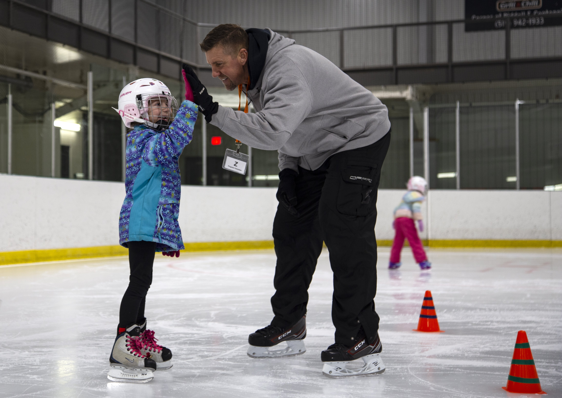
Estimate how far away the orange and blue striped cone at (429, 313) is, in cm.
300.8
